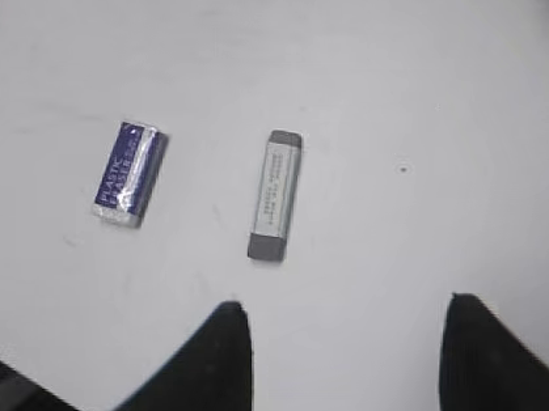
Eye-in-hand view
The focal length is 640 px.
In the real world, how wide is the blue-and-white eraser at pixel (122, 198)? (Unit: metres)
0.021 metres.
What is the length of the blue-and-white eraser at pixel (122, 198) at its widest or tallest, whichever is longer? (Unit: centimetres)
4.8 centimetres.
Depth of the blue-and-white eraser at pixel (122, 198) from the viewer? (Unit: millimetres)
300 millimetres.
